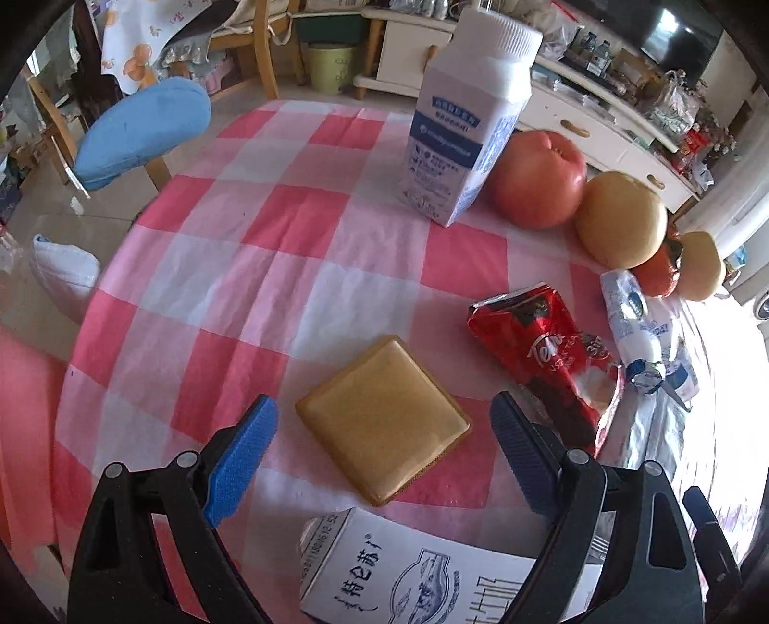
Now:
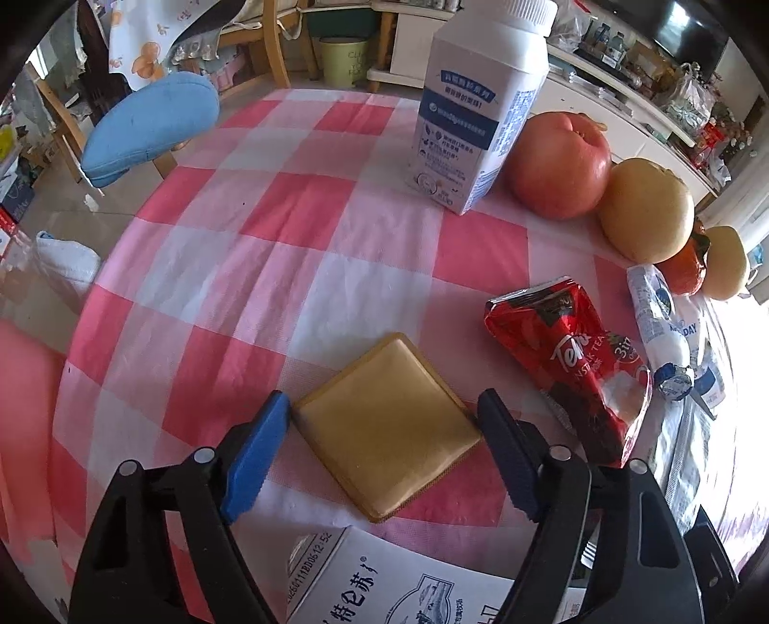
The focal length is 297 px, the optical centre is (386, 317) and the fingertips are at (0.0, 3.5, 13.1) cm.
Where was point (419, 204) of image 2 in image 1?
[408, 217]
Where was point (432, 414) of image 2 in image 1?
[425, 408]
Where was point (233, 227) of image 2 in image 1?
[236, 237]
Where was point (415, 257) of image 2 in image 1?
[404, 267]
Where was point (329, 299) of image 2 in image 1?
[328, 305]
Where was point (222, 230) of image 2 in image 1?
[225, 239]
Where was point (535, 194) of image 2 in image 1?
[515, 207]
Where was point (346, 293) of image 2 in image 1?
[343, 299]
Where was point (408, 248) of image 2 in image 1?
[398, 258]
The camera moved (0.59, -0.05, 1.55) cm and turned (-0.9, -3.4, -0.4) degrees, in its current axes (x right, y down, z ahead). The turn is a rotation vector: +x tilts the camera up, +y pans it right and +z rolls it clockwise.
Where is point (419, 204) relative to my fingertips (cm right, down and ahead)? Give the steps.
In image 1: (408, 217)
Lens distortion: small
Without the rotation = (408, 217) rotated by (0.9, 3.4, 0.4) degrees = (427, 211)
Disparity in x = 427 - 419 = 8 px, too small to triangulate
Estimated depth ≈ 16.5 cm
Right of the camera ≈ 2.0 cm
Down from the camera ≈ -6.7 cm
Offset = (right, down, depth) - fingertips = (2.0, -6.7, 16.5) - (0.0, 3.5, 13.1) = (2.0, -10.2, 3.4) cm
Between the fingers? no
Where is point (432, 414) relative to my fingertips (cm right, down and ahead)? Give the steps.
In image 1: (425, 408)
Lens distortion: too large to triangulate
Estimated depth ≈ 11.1 cm
Right of the camera ≈ 1.8 cm
Down from the camera ≈ 3.8 cm
Offset = (right, down, depth) - fingertips = (1.8, 3.8, 11.1) - (0.0, 3.5, 13.1) = (1.8, 0.3, -2.0) cm
Between the fingers? yes
